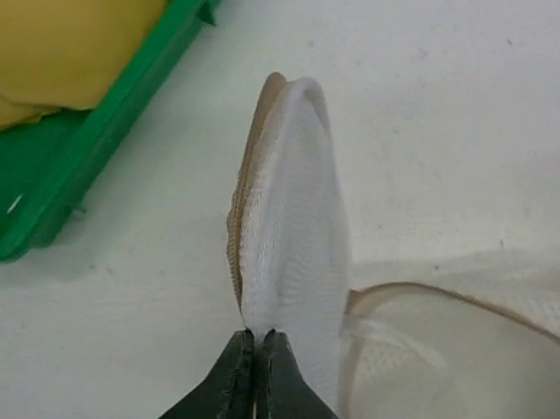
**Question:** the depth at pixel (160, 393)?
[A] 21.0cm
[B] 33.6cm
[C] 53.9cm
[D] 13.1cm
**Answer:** [B]

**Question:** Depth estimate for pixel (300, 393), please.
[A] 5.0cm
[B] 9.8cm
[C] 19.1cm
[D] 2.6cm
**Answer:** [B]

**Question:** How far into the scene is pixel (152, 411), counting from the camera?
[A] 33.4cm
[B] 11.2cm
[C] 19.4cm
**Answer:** [A]

